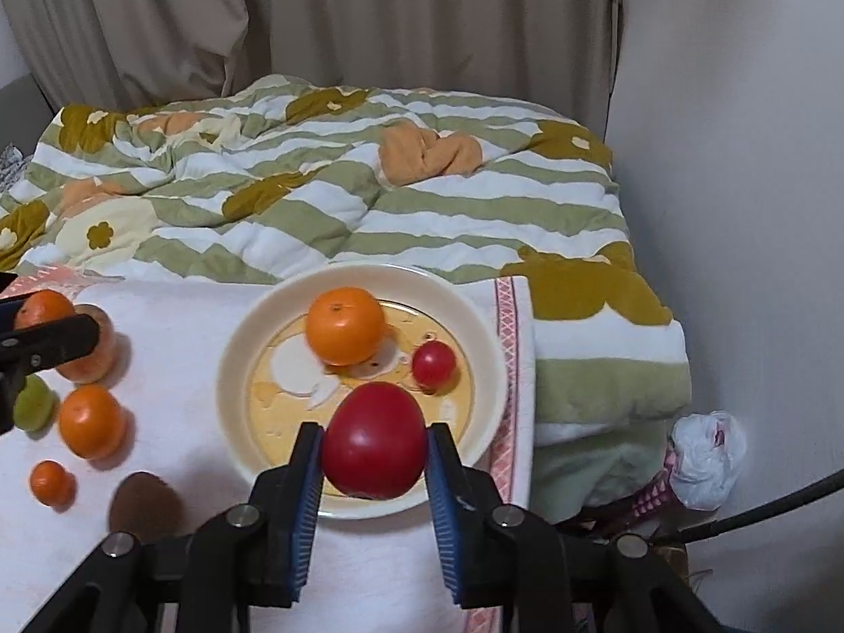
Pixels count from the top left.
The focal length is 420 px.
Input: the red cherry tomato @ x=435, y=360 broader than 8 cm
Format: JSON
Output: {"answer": false}
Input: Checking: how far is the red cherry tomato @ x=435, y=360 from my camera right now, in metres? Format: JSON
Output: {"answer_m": 0.279}
